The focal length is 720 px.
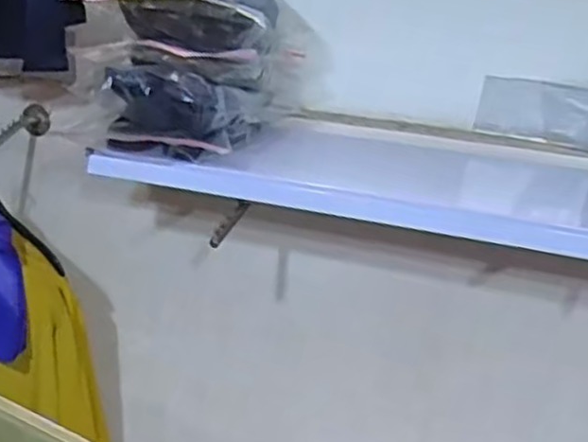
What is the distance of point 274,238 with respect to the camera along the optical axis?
140.1 cm

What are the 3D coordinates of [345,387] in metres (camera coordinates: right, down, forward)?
(0.104, 0.342, 1.460)

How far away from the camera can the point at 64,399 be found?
4.343ft

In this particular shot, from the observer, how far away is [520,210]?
134.2 centimetres

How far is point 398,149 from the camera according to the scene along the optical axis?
1350mm

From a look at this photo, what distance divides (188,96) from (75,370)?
0.59 metres

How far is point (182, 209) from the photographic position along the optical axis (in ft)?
4.74

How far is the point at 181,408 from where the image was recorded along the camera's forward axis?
5.009ft

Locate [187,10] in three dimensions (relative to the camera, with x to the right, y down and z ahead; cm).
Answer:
(-16.1, -30.7, 109.7)

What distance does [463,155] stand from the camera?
52.74 inches

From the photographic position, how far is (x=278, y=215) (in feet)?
4.53

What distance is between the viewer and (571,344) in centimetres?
130.9

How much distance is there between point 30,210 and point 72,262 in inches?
5.68

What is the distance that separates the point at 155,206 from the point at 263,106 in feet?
1.17

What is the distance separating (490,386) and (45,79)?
106.4cm

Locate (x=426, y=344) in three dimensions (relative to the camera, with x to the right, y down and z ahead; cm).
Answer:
(25.4, 24.0, 140.4)

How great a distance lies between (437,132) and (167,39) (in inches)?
20.04

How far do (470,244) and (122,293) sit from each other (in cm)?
71.5

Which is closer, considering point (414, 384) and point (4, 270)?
point (4, 270)

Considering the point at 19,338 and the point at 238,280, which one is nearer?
the point at 19,338
